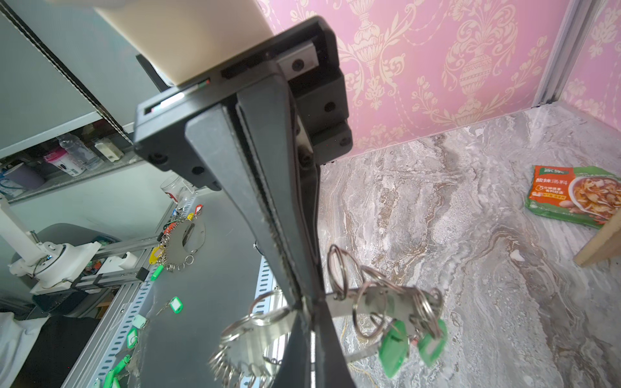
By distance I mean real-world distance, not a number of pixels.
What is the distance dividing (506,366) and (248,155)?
17.43 inches

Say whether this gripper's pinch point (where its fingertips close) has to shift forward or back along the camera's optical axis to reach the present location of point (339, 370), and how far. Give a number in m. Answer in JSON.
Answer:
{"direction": "back", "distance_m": 0.034}

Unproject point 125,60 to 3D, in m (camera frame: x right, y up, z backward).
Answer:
(-0.548, 0.350, -0.638)

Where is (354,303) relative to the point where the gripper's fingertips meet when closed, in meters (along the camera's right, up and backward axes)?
(0.023, -0.006, -0.020)

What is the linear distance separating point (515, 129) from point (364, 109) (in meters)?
0.40

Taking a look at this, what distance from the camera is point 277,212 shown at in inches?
3.19

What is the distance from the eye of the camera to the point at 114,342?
1.737ft

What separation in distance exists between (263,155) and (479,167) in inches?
24.63

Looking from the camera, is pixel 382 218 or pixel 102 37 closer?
pixel 382 218

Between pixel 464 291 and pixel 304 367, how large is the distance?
0.43 m

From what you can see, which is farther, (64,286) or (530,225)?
(64,286)

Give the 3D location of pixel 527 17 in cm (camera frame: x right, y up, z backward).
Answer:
(52.6, 39.2, -53.2)

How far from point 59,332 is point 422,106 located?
120.4 centimetres

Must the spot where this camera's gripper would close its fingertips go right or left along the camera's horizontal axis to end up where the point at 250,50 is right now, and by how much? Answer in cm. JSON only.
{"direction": "left", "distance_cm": 2.8}

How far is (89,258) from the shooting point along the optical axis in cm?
74.8

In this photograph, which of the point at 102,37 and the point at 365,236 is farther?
the point at 102,37

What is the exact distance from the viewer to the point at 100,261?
2.438ft

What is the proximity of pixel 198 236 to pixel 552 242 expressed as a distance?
839 millimetres

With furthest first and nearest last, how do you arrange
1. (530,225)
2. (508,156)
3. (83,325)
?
(83,325) → (508,156) → (530,225)

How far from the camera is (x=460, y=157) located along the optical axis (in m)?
0.57

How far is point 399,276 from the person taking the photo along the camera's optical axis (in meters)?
0.43

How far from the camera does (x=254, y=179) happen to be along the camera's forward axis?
0.08 metres

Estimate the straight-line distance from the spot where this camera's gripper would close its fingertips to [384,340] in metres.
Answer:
0.05

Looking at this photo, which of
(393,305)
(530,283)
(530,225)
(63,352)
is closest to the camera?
(393,305)

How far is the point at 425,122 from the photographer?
0.71 meters

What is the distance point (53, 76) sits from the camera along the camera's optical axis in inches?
27.65

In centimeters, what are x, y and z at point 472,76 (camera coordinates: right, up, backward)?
(45.7, 30.0, -62.0)
